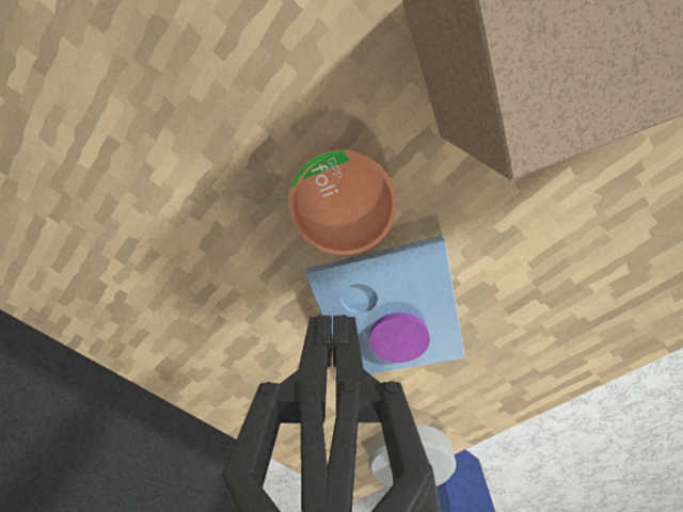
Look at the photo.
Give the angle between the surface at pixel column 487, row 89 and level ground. 89°
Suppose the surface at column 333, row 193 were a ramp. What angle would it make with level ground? 0°
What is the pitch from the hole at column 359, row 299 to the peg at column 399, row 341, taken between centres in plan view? 1.9 in
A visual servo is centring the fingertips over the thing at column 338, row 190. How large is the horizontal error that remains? 1.3 in
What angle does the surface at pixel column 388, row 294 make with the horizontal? 0°
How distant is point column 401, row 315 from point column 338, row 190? 4.2 in
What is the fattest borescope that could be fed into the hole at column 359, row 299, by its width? 1.1 in
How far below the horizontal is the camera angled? 62°
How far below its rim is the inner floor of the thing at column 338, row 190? 0.3 in
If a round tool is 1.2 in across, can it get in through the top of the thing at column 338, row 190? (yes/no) yes
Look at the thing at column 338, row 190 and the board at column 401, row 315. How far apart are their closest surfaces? 0.3 in
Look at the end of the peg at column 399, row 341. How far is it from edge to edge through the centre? 1.9 in
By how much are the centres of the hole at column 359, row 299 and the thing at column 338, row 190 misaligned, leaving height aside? 3.0 in
